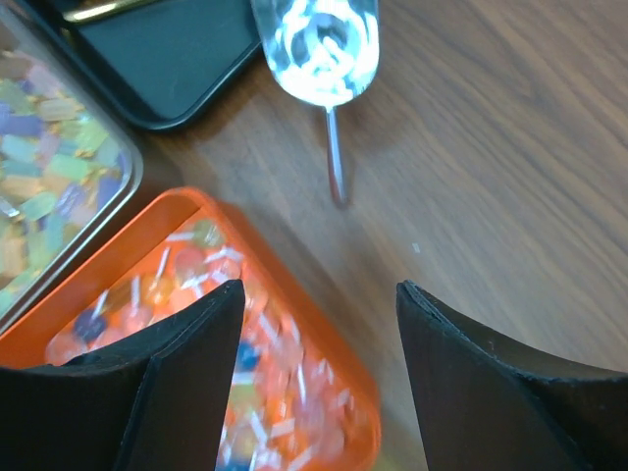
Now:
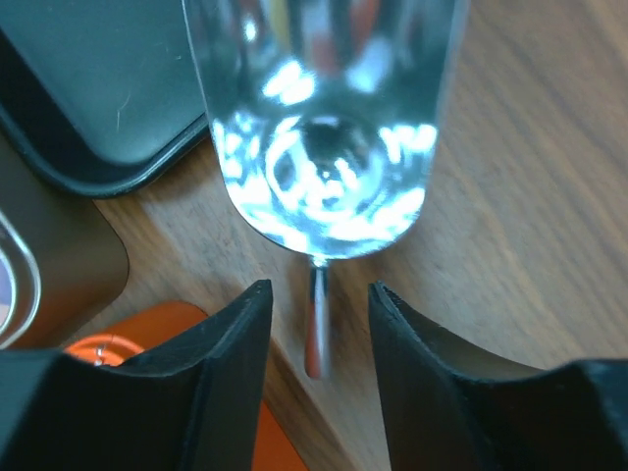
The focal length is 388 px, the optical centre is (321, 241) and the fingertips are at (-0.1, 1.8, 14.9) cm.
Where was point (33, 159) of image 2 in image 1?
[124, 114]
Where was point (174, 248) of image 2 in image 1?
[211, 166]
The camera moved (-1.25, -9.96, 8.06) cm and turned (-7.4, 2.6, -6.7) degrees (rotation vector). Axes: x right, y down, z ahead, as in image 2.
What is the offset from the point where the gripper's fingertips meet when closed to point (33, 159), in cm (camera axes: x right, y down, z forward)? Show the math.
Same point in image 1: (124, 114)
Lens distortion: small
Corrected for the turn = (124, 114) rotated by (7.4, -2.6, 6.7) degrees = (110, 26)
Parallax in y = 26 - 159 = -133 px
Pixels from centre = 26 - 241 = -215 px
Depth = (focal length * move down - pixels from centre * move ahead) / parallax = (388 * (-9.96) - (-215) * 8.06) / (-133) = (-3864.48 - (-1732.9)) / (-133) = -2131.58 / (-133) = 16.0 cm
Right of the camera ~ -12.1 cm
Down from the camera ~ -3.4 cm
From the fingertips = (right, down, depth) - fingertips = (-12.1, -3.4, 16.0) - (-0.1, 1.8, 14.9) = (-12.0, -5.2, 1.1) cm
Between the fingers? no
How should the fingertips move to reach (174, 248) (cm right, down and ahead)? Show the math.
Same point in image 1: (211, 166)
Lens distortion: small
Corrected for the turn = (211, 166) rotated by (7.4, -2.6, 6.7) degrees = (200, 97)
Parallax in y = 97 - 248 = -151 px
Pixels from centre = 97 - 241 = -144 px
Depth = (focal length * move down - pixels from centre * move ahead) / parallax = (388 * (-9.96) - (-144) * 8.06) / (-151) = (-3864.48 - (-1160.64)) / (-151) = -2703.84 / (-151) = 17.9 cm
Right of the camera = (x - centre x) * depth / focal length = (174 - 321) * 17.9 / 388 = -6.8 cm
Down from the camera = (y - centre y) * depth / focal length = (248 - 241) * 17.9 / 388 = 0.3 cm
From the fingertips = (right, down, depth) - fingertips = (-6.8, 0.3, 17.9) - (-0.1, 1.8, 14.9) = (-6.7, -1.5, 3.0) cm
Between the fingers? no
